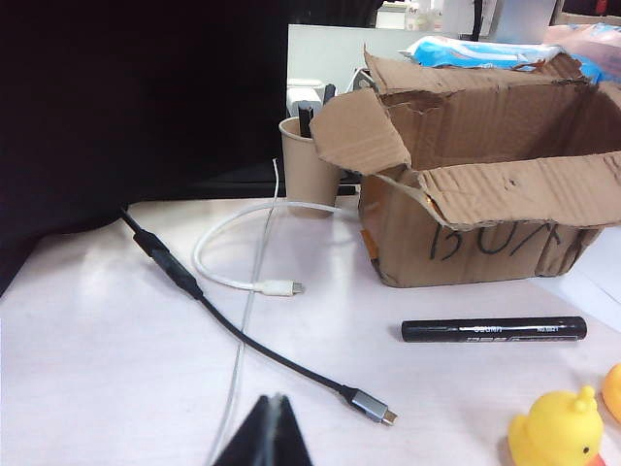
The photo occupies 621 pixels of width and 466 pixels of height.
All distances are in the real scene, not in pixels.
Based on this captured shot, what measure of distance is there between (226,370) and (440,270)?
7.57 inches

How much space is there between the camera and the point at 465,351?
320 millimetres

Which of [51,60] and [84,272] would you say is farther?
[84,272]

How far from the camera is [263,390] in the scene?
0.919 feet

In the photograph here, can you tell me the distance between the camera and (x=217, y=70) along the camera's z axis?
0.376 metres

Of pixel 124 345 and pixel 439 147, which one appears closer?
pixel 124 345

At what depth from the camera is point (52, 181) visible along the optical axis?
1.052ft

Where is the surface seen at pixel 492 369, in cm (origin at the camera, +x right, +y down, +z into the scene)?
(12.1, 9.4, 30.8)

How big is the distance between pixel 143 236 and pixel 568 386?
0.347 meters

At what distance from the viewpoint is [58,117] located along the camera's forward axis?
0.303 meters

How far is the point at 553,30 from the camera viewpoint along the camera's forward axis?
596 mm

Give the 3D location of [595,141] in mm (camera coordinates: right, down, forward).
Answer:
(236, -79, 378)

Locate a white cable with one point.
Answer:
(279, 288)

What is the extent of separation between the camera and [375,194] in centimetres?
38.1

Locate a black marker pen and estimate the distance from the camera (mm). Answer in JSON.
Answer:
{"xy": [494, 329], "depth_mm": 324}

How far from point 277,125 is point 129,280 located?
20.9cm

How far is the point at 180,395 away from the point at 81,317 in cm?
11.1

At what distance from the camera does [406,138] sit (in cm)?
39.6

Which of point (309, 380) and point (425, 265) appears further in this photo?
point (425, 265)
